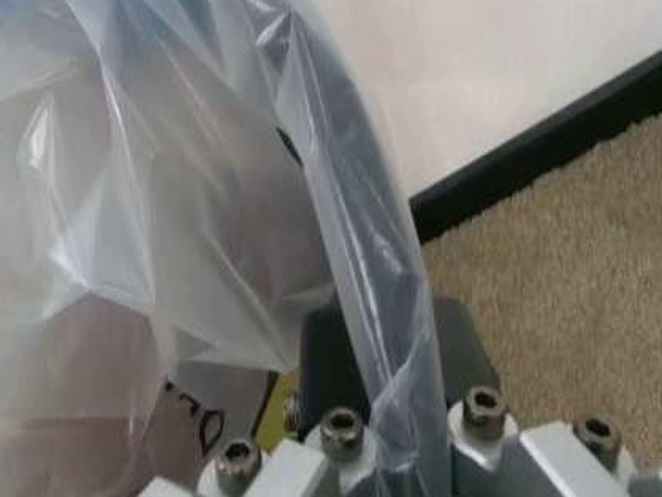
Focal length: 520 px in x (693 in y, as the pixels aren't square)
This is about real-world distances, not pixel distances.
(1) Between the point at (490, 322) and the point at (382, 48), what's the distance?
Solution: About 21cm
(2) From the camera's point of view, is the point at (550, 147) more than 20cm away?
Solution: Yes
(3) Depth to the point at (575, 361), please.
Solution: About 43cm
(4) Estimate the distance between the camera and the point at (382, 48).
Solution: About 42cm
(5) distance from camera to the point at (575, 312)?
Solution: About 45cm
